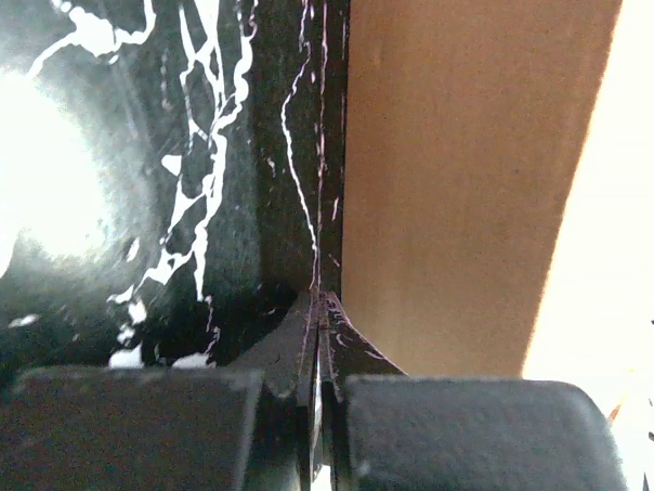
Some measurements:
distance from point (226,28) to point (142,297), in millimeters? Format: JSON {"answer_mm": 58}
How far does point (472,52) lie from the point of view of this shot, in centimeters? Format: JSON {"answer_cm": 9.9}
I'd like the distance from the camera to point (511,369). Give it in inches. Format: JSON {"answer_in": 4.4}
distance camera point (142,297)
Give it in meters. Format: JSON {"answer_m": 0.081}
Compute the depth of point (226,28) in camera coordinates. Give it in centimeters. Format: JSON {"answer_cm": 8.7}
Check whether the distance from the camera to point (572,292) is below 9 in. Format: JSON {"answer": true}
